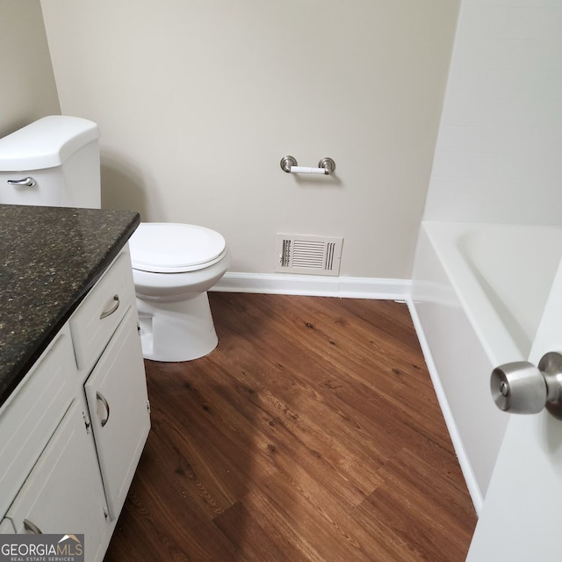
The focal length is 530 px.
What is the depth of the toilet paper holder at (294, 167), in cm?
226.0
